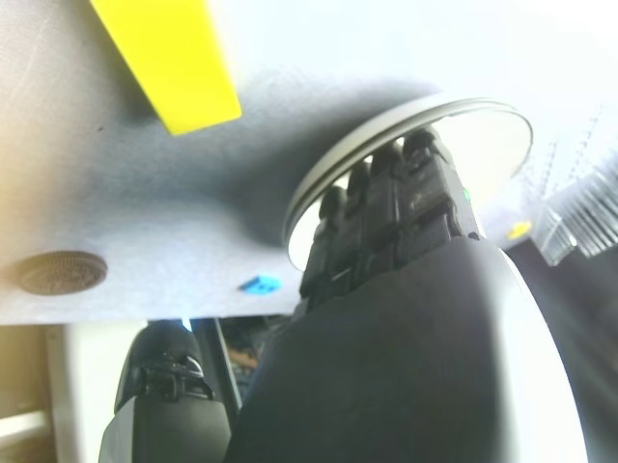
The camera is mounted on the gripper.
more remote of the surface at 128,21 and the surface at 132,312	The surface at 132,312.
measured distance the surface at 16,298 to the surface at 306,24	8.8 inches.
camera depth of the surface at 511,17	6.4 inches.
